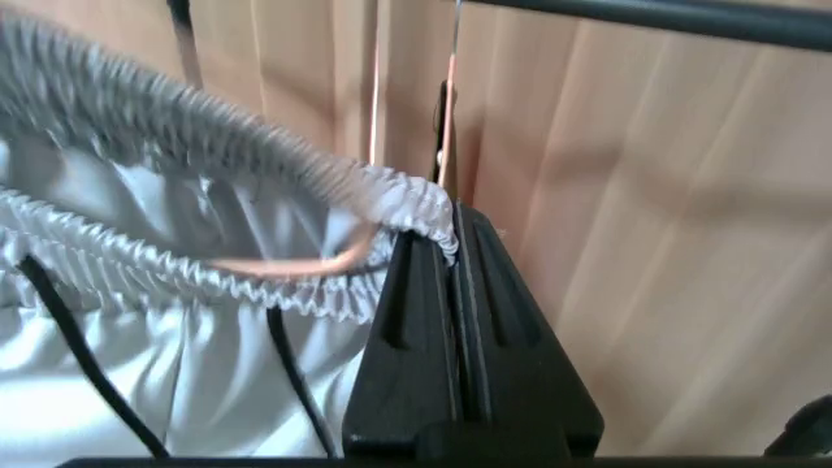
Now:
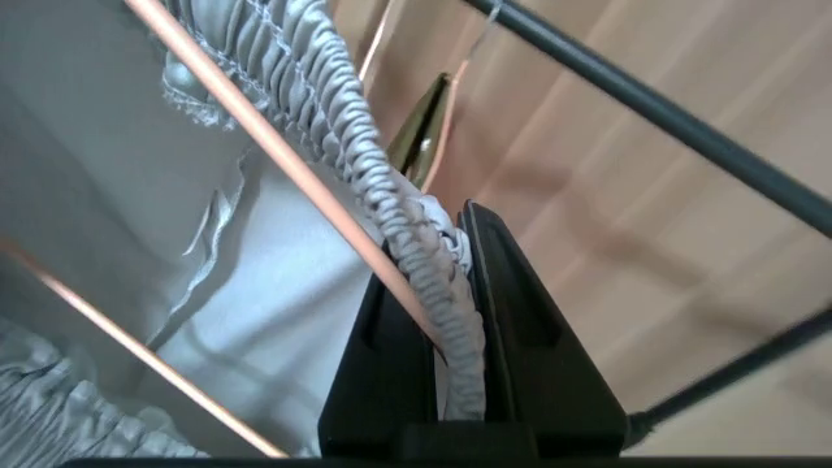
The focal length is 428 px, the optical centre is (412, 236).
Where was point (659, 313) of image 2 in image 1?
[794, 265]
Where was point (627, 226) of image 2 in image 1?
[713, 177]
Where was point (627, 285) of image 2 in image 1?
[738, 243]
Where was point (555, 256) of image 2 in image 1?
[640, 236]
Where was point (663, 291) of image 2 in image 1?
[789, 237]
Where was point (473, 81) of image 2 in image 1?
[484, 80]
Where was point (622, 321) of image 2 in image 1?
[748, 287]
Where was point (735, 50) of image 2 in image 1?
out of view
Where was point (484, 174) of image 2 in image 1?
[529, 174]
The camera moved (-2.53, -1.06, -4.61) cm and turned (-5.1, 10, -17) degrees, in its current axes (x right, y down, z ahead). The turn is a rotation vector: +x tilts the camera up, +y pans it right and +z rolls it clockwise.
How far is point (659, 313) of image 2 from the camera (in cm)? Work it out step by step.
Match in image 1: (794, 265)
Lens distortion: small
Without the rotation = (794, 265) rotated by (5.1, -10, 17) degrees = (659, 312)
Disparity in y = 312 - 313 = -1 px, too small to triangulate
Depth by eye ~ 69.9 cm
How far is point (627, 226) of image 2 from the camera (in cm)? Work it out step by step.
Match in image 1: (713, 177)
Lens distortion: small
Without the rotation = (713, 177) rotated by (5.1, -10, 17) degrees = (624, 218)
Disparity in y = 218 - 226 = -8 px, too small to triangulate
Depth by eye ~ 63.6 cm
